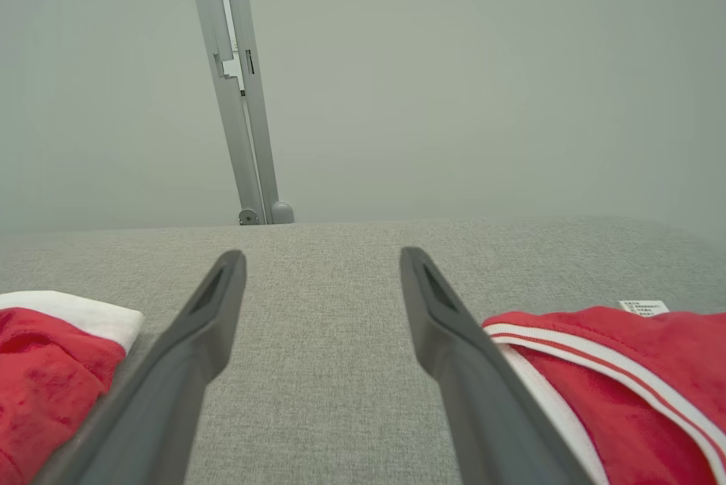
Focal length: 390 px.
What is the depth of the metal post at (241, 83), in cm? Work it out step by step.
True size ~ 7.5 cm
Opposite edges: (215, 88), (261, 80)
Apparent size = sqrt((261 - 215)**2 + (88 - 80)**2) = 47 px
Depth = focal length * true size / apparent size = 390 * 7.5 / 47 = 62.2 cm
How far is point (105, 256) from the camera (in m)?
0.37
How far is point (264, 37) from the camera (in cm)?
58.4
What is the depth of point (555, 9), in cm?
51.6
